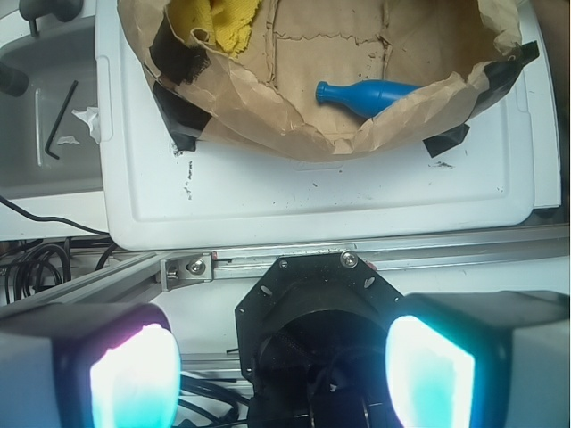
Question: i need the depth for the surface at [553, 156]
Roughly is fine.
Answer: 10 inches

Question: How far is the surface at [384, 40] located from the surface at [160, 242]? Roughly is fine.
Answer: 11 inches

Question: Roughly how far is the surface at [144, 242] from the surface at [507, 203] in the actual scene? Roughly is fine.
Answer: 14 inches

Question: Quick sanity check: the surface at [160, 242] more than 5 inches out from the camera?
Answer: yes

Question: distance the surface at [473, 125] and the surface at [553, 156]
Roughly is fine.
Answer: 4 inches

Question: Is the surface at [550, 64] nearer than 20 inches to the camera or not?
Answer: yes

